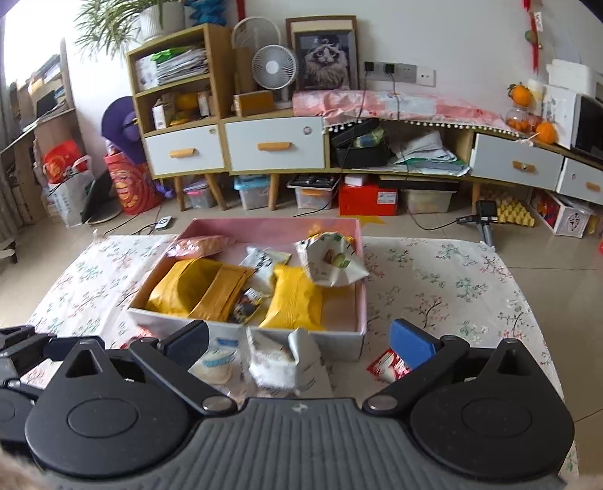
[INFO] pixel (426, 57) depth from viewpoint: 86.9 cm
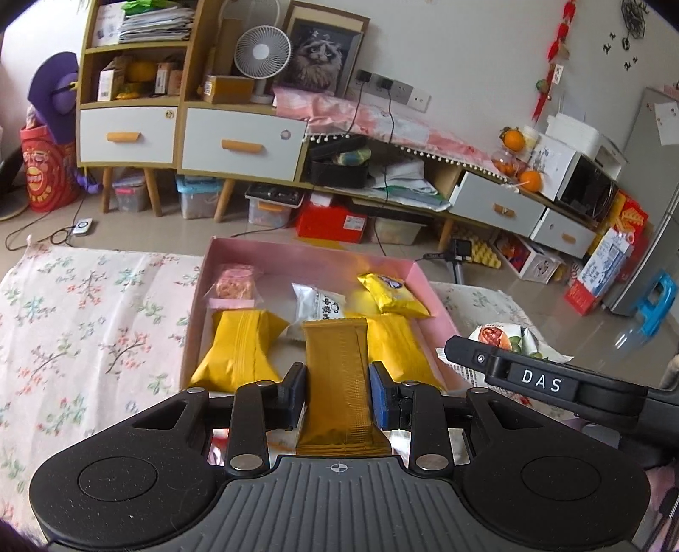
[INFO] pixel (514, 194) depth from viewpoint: 105.0 cm
